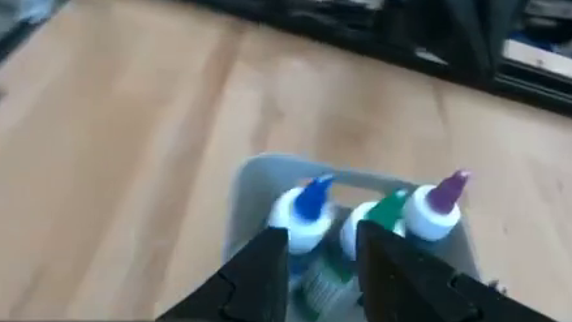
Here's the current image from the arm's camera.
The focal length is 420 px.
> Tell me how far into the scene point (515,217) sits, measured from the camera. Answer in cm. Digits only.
38.7
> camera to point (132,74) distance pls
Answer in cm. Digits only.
38.0
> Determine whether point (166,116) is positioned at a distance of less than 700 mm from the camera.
Yes
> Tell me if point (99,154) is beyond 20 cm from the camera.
Yes
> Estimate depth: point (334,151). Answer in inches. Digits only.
15.0
